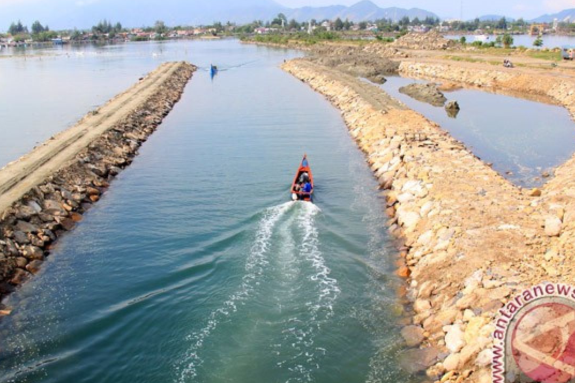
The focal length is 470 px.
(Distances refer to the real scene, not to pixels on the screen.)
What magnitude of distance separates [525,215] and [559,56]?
6195 centimetres

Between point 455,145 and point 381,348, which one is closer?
point 381,348

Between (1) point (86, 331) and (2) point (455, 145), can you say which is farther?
(2) point (455, 145)

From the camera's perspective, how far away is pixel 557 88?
47617mm

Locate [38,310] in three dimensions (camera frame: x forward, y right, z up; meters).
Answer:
(14.62, -7.65, -3.66)

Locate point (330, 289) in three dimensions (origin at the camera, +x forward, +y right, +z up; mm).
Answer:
(15125, 1379, -3147)

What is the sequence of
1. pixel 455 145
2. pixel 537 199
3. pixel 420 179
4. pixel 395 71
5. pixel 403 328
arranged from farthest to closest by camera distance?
pixel 395 71 → pixel 455 145 → pixel 420 179 → pixel 537 199 → pixel 403 328

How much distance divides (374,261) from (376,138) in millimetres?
15871

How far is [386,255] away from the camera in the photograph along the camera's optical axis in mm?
17325

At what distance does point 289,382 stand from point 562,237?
909 cm

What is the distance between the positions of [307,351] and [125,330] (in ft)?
17.5

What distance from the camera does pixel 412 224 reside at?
60.5ft

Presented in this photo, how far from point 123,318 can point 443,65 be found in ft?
216

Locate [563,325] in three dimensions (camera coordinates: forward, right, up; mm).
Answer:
(10008, 5900, -2863)

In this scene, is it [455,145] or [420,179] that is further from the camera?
[455,145]

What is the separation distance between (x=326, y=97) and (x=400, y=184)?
3197 cm

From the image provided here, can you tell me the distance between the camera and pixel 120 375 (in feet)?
39.4

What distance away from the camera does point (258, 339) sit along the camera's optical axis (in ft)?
42.3

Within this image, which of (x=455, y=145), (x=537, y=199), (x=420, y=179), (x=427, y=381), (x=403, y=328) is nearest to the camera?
(x=427, y=381)

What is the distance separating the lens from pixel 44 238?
62.0ft

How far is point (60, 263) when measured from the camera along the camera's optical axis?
57.6ft

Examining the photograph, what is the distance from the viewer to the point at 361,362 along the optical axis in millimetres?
12014

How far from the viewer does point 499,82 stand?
5641 cm
